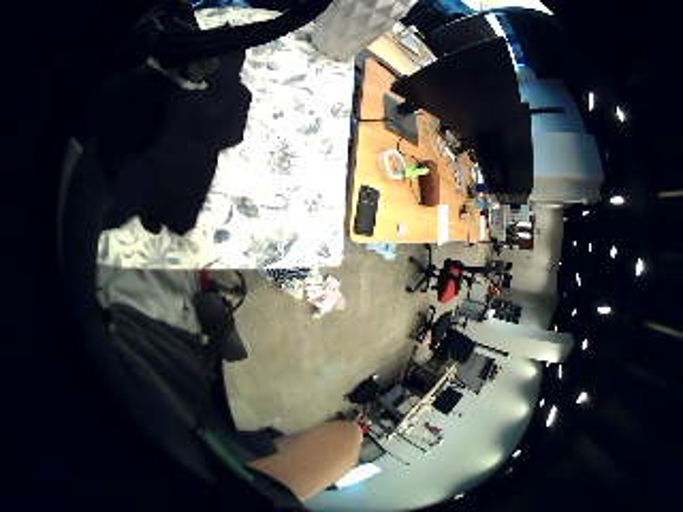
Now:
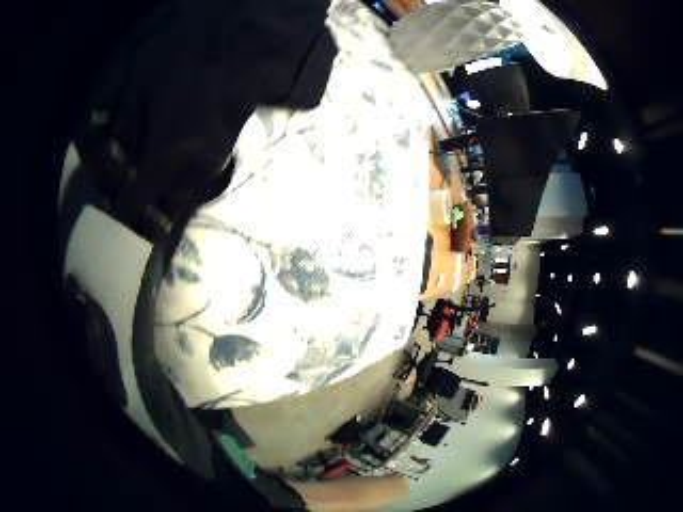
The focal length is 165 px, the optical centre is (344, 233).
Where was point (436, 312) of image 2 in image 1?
[443, 272]
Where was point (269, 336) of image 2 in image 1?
[237, 231]
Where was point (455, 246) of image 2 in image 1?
[424, 201]
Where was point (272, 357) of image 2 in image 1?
[238, 241]
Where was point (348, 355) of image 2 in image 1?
[278, 250]
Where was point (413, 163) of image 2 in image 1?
[320, 143]
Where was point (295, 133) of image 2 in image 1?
[239, 156]
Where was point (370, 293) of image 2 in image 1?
[287, 218]
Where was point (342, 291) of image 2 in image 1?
[268, 215]
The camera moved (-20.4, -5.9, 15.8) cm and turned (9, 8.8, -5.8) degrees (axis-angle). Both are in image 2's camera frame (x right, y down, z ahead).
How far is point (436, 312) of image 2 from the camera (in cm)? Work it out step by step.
In image 1: (443, 272)
Lens distortion: too large to triangulate
Depth by eye ≈ 148.4 cm
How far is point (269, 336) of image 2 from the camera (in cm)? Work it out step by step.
In image 1: (237, 231)
Lens distortion: too large to triangulate
Depth by eye ≈ 10.1 cm
